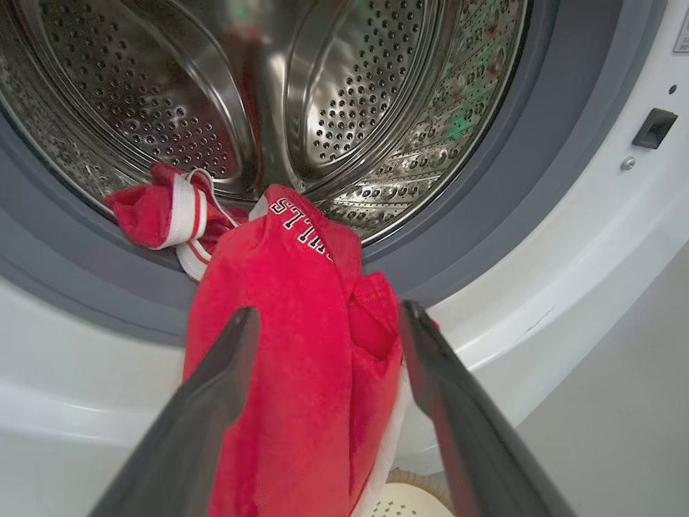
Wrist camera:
[request] 300 mm: is the shiny steel drum at (x=346, y=93) farther than that from the camera?
[reply] yes
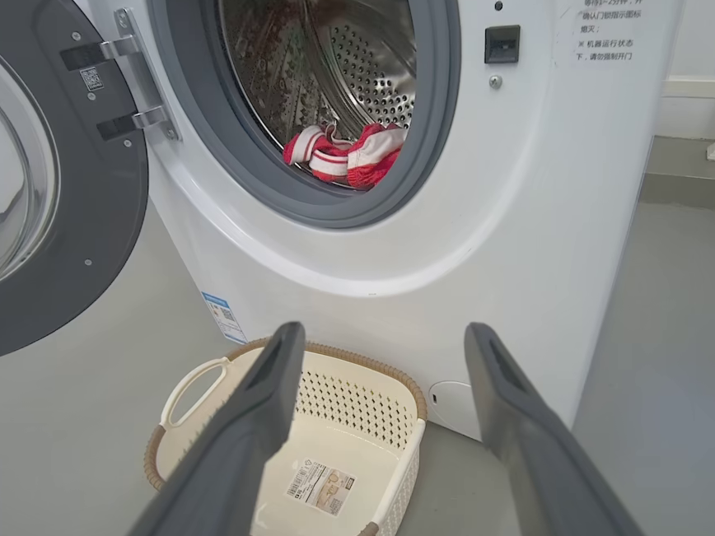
[request] 130 mm: is the washing machine at (x=469, y=245) farther than that from the camera?
[reply] yes
